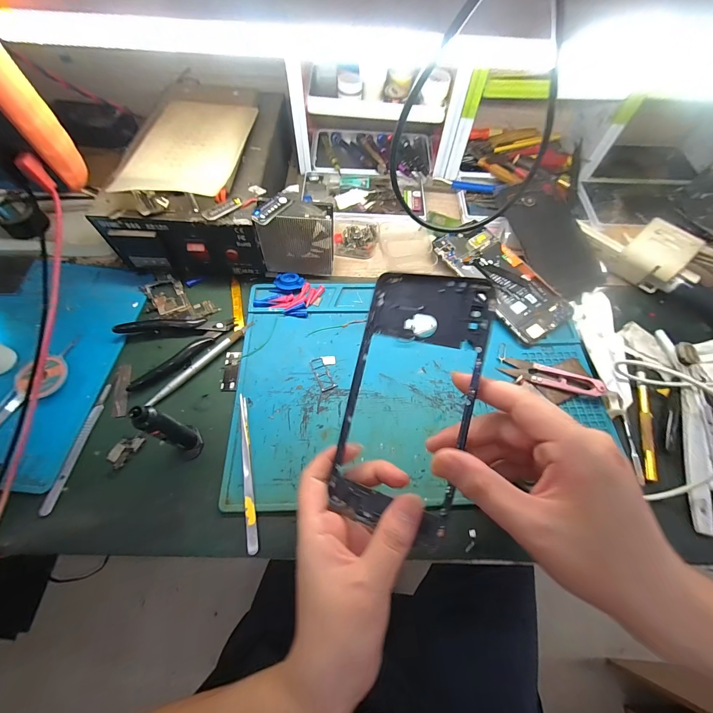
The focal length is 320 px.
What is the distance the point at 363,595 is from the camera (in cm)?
17.8

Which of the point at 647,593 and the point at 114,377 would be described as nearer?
the point at 647,593

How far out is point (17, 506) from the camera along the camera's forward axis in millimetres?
265

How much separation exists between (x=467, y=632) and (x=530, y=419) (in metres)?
0.410

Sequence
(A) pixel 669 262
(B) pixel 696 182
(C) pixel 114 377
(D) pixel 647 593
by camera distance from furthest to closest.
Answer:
(B) pixel 696 182
(A) pixel 669 262
(C) pixel 114 377
(D) pixel 647 593

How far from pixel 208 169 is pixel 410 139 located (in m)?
0.359

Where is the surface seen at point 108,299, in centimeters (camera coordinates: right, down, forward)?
(-28.8, -6.7, 36.8)

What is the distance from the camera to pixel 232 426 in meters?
0.307

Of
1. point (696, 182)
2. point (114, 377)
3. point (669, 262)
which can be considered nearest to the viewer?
point (114, 377)

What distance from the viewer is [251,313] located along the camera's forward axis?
36.7 centimetres

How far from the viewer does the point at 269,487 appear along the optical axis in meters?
0.286

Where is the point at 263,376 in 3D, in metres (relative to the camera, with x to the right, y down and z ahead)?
(-0.098, 0.021, 0.334)

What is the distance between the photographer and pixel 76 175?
0.251m

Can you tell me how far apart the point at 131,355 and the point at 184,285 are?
100mm

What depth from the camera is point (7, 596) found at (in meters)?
0.811

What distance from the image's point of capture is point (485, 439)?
203 millimetres

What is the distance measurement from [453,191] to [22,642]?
142.4 cm

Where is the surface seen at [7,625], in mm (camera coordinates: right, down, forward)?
(-879, 677, 800)

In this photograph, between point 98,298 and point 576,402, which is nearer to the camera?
point 576,402

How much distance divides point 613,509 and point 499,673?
1.367ft

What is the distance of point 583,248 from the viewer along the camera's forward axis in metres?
0.394

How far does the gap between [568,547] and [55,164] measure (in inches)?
16.05
